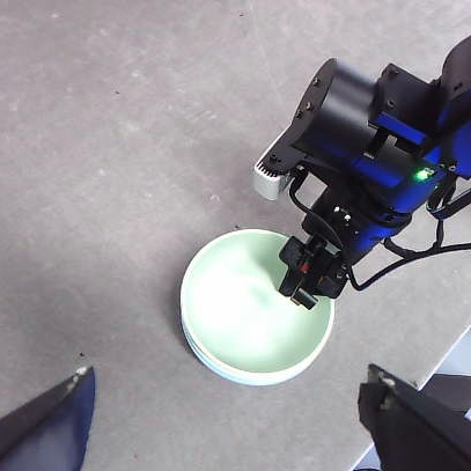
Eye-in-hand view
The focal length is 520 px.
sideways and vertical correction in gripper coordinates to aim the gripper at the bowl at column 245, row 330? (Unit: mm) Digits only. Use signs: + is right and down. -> (16, 155)
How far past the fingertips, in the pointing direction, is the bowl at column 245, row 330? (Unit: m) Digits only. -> 0.347
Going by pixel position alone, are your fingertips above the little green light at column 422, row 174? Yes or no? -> no
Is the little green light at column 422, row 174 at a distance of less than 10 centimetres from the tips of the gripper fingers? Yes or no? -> no
